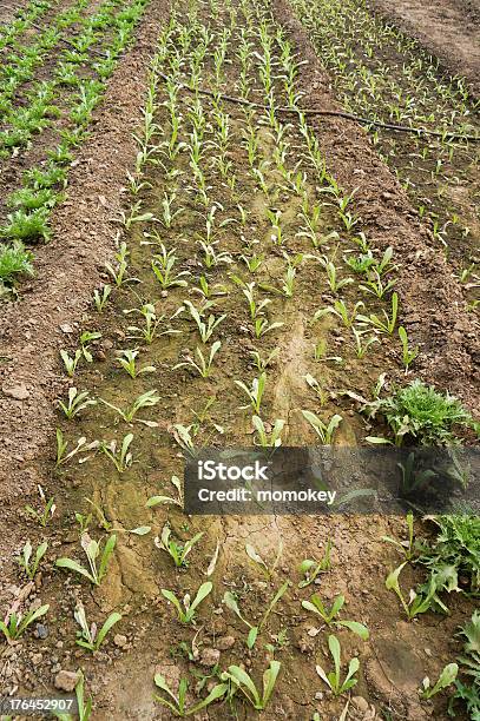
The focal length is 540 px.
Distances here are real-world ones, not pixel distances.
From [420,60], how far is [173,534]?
10157 mm

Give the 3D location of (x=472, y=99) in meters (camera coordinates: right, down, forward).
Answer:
(3.64, -4.09, 8.45)

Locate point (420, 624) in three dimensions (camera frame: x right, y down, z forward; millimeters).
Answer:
(869, 1275, 2598)

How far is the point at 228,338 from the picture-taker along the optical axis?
4172mm

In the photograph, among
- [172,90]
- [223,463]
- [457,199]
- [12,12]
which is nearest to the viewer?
[223,463]

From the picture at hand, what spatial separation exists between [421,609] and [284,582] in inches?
26.2

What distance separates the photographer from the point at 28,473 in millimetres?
3201

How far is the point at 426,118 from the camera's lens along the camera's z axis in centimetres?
775

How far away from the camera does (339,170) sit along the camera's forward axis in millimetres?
6289

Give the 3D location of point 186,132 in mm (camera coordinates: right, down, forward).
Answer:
(-683, -2939, 6949)

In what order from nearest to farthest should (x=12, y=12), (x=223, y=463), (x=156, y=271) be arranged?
(x=223, y=463)
(x=156, y=271)
(x=12, y=12)

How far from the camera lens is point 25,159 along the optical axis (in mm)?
6238

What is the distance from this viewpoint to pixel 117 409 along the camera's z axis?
137 inches

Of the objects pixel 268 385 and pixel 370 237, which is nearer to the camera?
pixel 268 385

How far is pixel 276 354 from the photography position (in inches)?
158

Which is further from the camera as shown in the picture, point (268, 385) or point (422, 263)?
point (422, 263)

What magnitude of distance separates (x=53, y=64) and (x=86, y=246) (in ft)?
19.0

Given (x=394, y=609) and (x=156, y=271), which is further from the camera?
(x=156, y=271)

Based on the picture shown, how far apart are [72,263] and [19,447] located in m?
1.92

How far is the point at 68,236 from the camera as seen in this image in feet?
16.2

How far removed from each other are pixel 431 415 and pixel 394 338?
1.07 metres

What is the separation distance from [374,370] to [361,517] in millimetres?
1233

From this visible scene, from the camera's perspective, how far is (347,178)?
612cm
